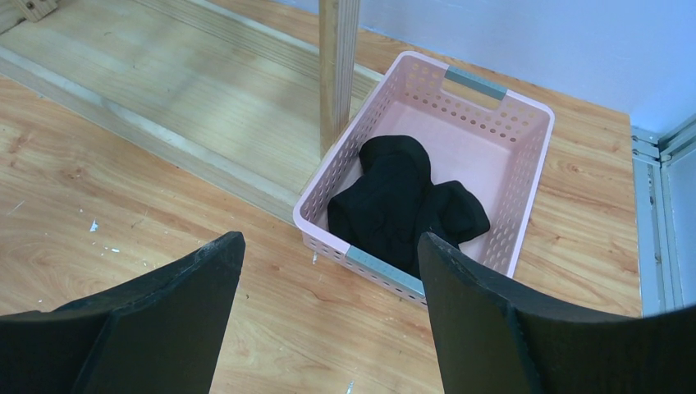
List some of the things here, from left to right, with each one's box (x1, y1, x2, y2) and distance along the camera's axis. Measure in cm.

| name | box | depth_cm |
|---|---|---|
| wooden frame | [0, 0, 381, 222] | 50.0 |
| pink plastic basket | [294, 52, 554, 306] | 49.6 |
| wooden frame | [319, 0, 360, 156] | 26.9 |
| black cloth | [327, 135, 490, 278] | 37.8 |

